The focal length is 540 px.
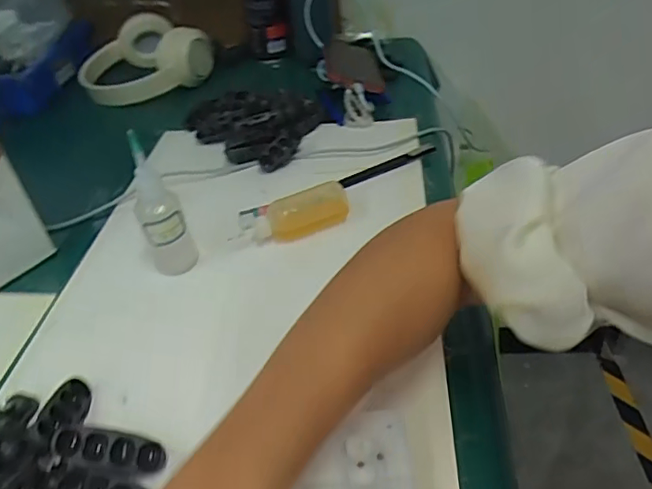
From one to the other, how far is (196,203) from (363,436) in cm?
32.4

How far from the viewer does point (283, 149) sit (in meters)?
0.594

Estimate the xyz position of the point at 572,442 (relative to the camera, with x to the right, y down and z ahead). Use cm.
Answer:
(53.1, 42.7, 115.3)

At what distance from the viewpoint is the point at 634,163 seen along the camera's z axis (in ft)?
0.871

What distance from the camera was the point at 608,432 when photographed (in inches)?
45.41

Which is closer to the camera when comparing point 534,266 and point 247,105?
point 534,266

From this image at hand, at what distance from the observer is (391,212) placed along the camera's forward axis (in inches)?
20.80

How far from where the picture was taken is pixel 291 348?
0.286m

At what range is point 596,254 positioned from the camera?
259mm

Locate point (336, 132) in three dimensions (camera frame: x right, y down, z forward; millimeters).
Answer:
(12, -137, 654)

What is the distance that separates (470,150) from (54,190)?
0.667m

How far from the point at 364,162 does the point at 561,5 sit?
1.687 ft

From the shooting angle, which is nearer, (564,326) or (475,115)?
(564,326)

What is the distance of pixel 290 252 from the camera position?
489 millimetres

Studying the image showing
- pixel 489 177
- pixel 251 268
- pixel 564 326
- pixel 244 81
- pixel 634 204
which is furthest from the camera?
pixel 244 81

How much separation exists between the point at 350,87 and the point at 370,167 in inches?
5.45

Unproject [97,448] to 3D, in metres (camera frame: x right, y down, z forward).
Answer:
(-0.139, 0.124, 0.326)

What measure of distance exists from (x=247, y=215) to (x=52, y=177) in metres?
0.406

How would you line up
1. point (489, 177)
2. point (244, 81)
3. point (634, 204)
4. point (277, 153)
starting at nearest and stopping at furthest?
point (634, 204), point (489, 177), point (277, 153), point (244, 81)

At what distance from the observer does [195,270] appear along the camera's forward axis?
481mm

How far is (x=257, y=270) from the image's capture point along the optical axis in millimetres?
483

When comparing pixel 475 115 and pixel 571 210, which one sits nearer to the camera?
pixel 571 210

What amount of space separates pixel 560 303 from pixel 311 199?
0.862 ft
